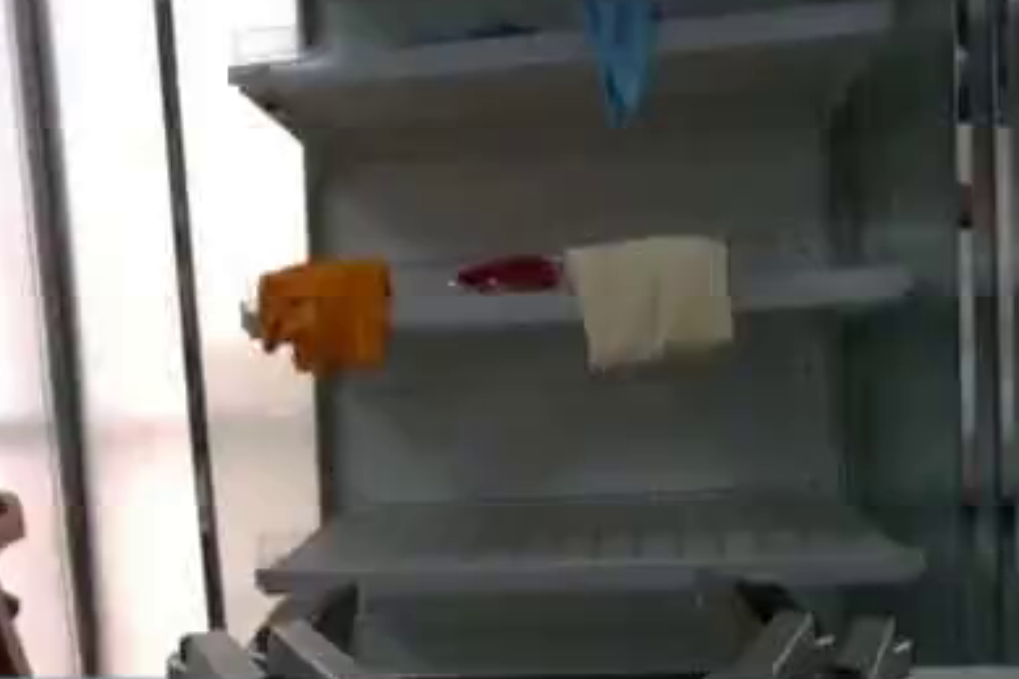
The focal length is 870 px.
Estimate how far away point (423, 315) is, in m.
1.178
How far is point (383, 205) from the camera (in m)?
1.543
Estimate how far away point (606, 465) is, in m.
1.509
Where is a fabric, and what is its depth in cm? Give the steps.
Pixel: (648, 281)
Edge pixels: (579, 310), (727, 287)
Span in the image = sqrt((727 - 579)^2 + (310 - 287)^2) = 150 px
True span ≈ 18.9 cm
Depth = focal length * true span / span in the image = 870 * 18.9 / 150 = 109.6 cm
